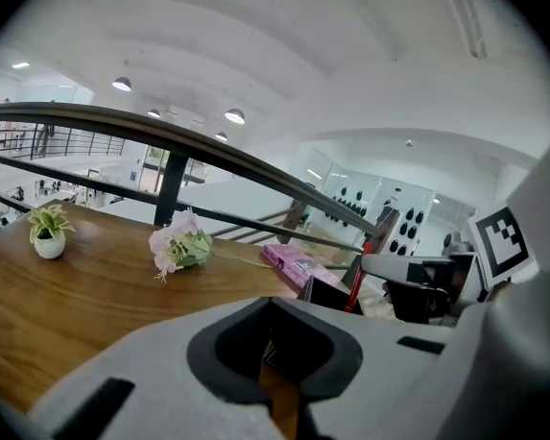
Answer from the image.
**What's the camera's distance to the spot at (361, 236)? A rough figure will do. Tell me briefly.**
The spot at (361, 236) lies at roughly 3.1 meters from the camera.

**What is the direct line distance between the spot at (260, 189) and the spot at (369, 169)? A rough figure will do. Tell me briefly.**
As the crow flies, the spot at (260, 189) to the spot at (369, 169) is 3.0 meters.

**Is the spot at (286, 232) more in the foreground than the spot at (260, 189)?**
yes

**Of the spot at (298, 143) and the spot at (172, 299), is the latter farther from the camera?**
no

**depth of the spot at (369, 169)
A rough figure will do. Tell me briefly.**
In this image, the depth of the spot at (369, 169) is roughly 3.3 meters.

**Judge whether the spot at (186, 305) lies more than 0.1 meters away from the camera.**
yes

**Could you work out the distance between the spot at (286, 232) and the spot at (361, 236)? A rough figure will do. Tell me briefly.**
Going straight from the spot at (286, 232) to the spot at (361, 236) covers 3.2 meters.

